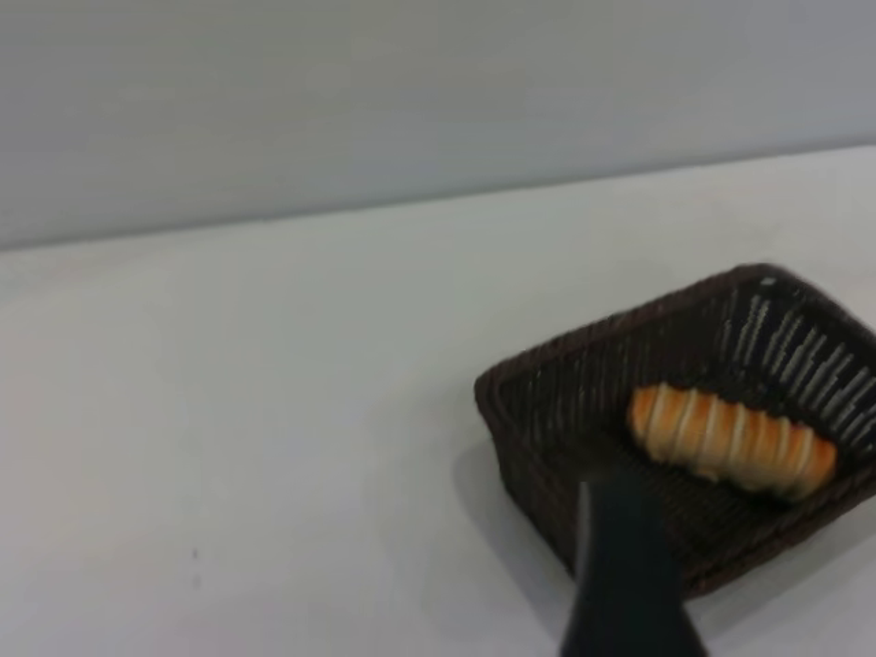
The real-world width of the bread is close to 6.0 cm.
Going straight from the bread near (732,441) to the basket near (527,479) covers 16.4 cm.
